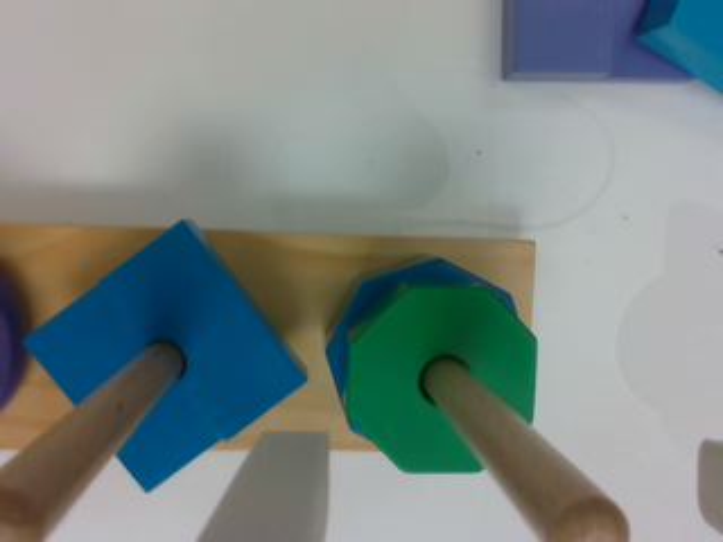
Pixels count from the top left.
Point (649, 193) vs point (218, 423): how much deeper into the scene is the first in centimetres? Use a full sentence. Taking point (218, 423) as the reference, point (649, 193) is farther away by 6.0 cm.
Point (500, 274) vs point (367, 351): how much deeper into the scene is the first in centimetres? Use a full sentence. Taking point (367, 351) as the reference, point (500, 274) is farther away by 7.6 cm.
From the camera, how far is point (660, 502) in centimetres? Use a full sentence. Point (660, 502) sits 30.7 cm from the camera.
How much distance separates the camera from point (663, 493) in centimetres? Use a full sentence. Relative to the camera, point (663, 493) sits at a depth of 30.7 cm.
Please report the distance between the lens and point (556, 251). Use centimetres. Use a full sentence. The depth of point (556, 251) is 29.7 cm.
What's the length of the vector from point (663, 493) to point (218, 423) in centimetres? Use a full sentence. The Euclidean distance from point (663, 493) to point (218, 423) measures 19.9 cm.
